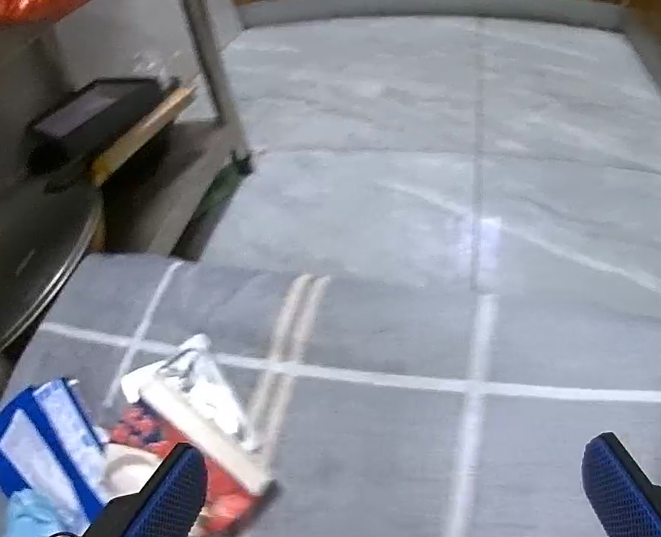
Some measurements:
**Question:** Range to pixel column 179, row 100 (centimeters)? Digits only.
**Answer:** 62.9

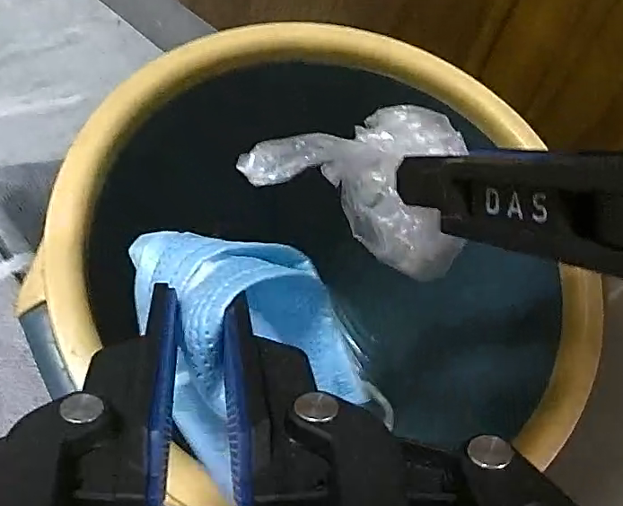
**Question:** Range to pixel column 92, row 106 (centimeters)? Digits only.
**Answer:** 55.2

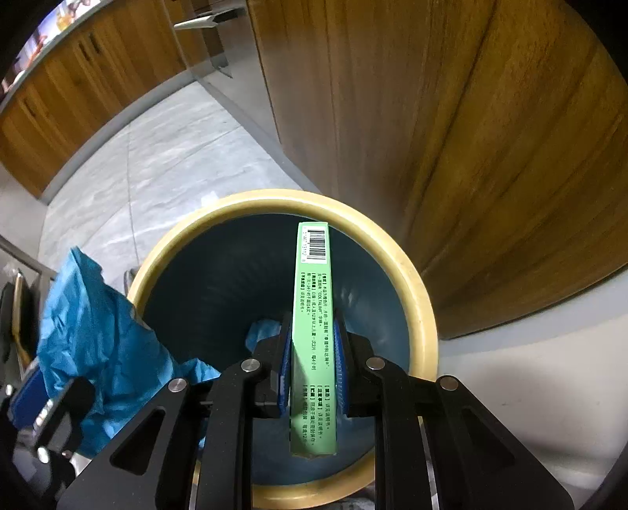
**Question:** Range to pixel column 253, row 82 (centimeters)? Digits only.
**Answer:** 34.2

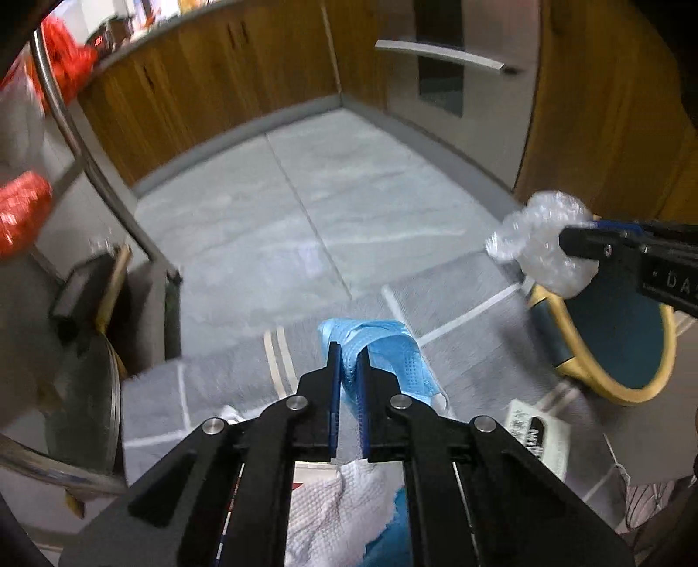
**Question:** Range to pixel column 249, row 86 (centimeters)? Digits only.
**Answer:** 93.1

